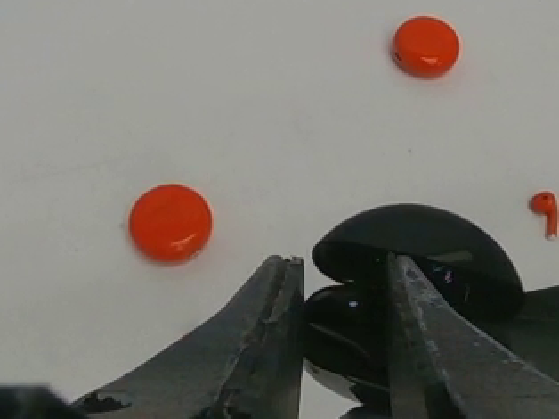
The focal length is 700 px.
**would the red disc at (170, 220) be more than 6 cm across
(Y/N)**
N

